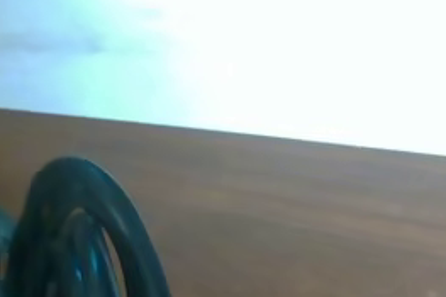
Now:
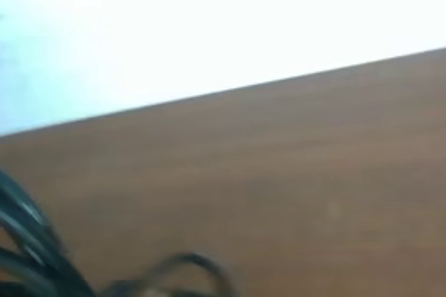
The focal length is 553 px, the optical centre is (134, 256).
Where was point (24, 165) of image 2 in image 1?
[133, 156]
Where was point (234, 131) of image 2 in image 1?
[348, 188]
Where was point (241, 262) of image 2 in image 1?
out of view
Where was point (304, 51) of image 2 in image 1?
[444, 132]
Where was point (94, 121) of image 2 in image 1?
[208, 135]
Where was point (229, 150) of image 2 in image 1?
[338, 205]
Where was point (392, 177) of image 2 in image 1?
out of view
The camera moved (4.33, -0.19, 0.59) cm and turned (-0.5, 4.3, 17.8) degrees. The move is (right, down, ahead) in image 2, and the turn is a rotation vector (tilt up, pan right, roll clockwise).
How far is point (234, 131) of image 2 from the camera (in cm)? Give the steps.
In image 1: (348, 188)
Lens distortion: small
Without the rotation = (348, 188) rotated by (0.5, -4.3, -17.8) degrees = (272, 130)
Disparity in x = 272 - 234 = 38 px
Pixels from centre = 272 - 134 = 138 px
Depth = (focal length * move right - pixels from centre * move ahead) / disparity = (553 * 4.33 - 138 * 0.59) / 38 = (2394.49 - 81.42) / 38 = 2313.07 / 38 = 60.9 cm
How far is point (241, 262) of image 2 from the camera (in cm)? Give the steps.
In image 1: out of view, so can't triangulate
Depth ≈ 50.3 cm
